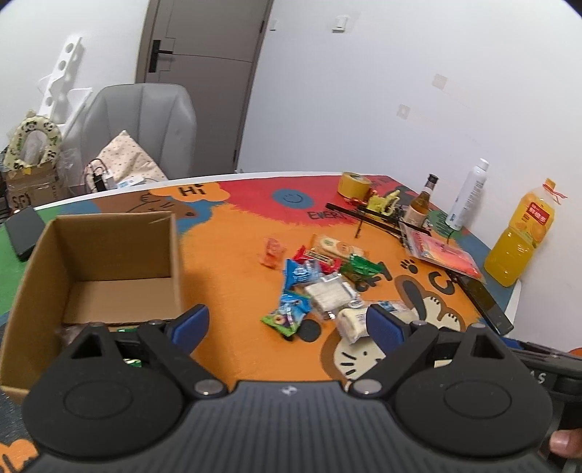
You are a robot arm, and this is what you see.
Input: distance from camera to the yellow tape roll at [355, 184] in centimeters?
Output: 66.2
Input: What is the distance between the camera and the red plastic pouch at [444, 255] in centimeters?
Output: 52.8
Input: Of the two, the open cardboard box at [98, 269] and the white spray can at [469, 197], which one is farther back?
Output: white spray can
